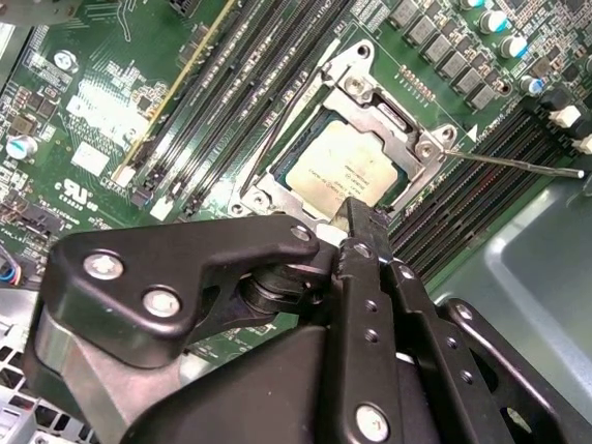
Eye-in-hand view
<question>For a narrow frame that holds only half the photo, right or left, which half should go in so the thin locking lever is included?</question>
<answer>Right.</answer>
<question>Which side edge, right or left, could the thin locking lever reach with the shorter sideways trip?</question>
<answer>Right.</answer>
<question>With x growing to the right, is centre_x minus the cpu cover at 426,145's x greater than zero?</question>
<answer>No.</answer>
